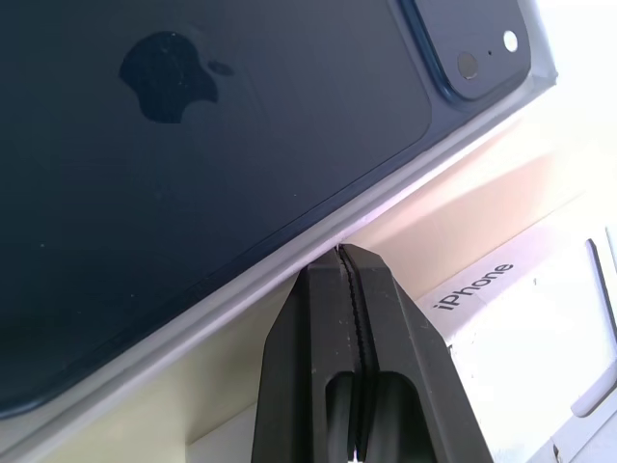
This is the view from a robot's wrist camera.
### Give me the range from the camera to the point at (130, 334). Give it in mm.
73

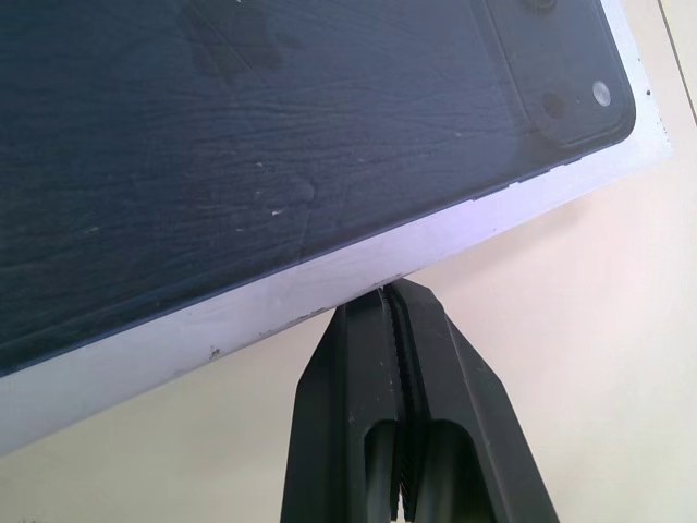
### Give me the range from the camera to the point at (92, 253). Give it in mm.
68

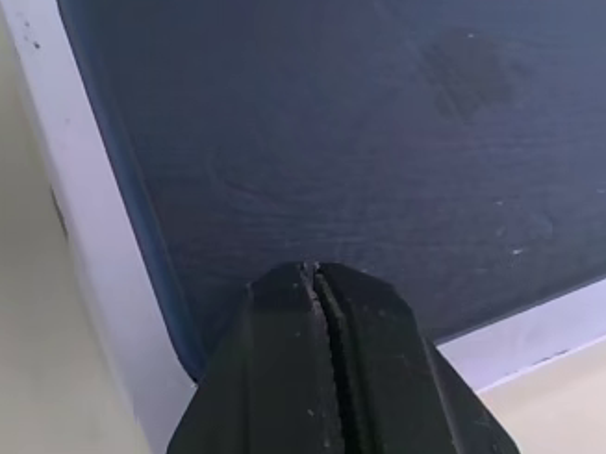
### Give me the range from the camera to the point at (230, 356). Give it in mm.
73

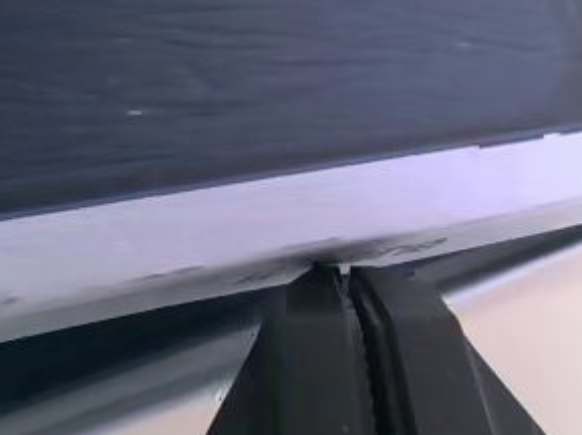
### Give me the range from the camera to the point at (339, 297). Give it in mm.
84

